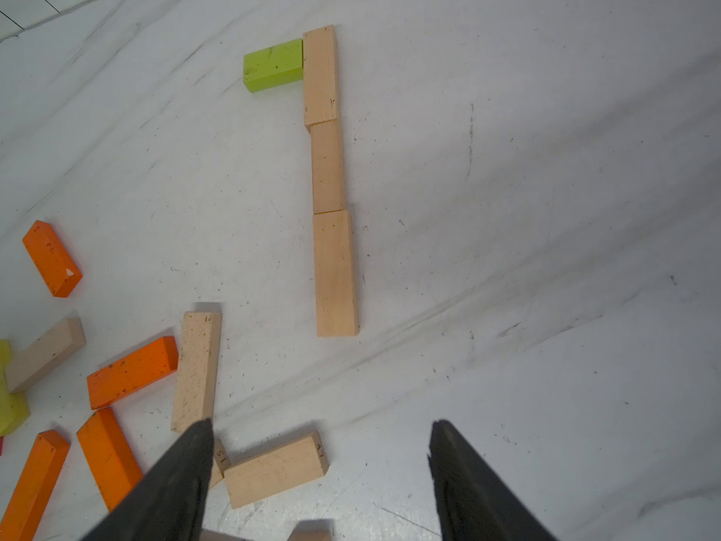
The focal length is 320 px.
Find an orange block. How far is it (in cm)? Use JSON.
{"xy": [37, 480], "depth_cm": 28.4}
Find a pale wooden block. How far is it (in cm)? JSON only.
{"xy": [293, 464], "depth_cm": 22.2}
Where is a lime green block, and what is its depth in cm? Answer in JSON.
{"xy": [8, 407], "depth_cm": 31.3}
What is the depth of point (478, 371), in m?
0.212
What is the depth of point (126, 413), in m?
0.287
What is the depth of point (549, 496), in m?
0.189
